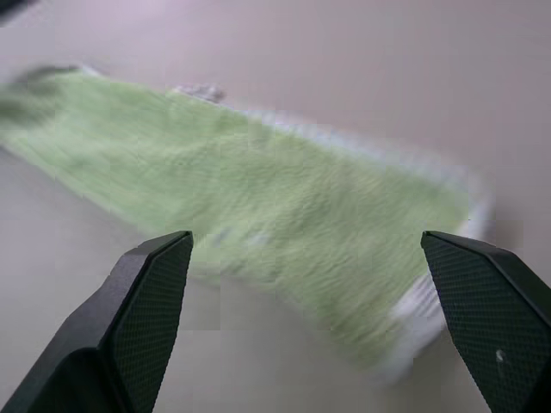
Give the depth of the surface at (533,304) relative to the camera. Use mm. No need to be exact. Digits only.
61
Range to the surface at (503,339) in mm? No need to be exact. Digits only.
67
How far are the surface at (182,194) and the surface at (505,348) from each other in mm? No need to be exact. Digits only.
167
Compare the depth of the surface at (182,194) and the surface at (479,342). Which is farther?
surface at (182,194)
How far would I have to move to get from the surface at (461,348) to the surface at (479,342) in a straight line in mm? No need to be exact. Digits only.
9
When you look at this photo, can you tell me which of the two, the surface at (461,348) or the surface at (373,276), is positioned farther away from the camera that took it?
surface at (373,276)
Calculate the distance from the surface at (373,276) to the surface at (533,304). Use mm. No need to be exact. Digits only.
79
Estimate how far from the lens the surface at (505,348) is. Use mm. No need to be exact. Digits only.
67
